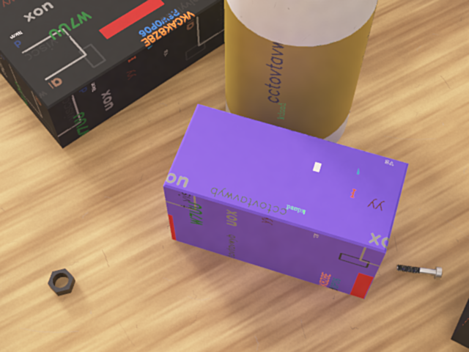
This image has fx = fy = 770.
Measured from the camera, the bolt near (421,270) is 13 inches away.
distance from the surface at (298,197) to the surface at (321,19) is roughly 3 inches
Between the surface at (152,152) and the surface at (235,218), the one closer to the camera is the surface at (235,218).
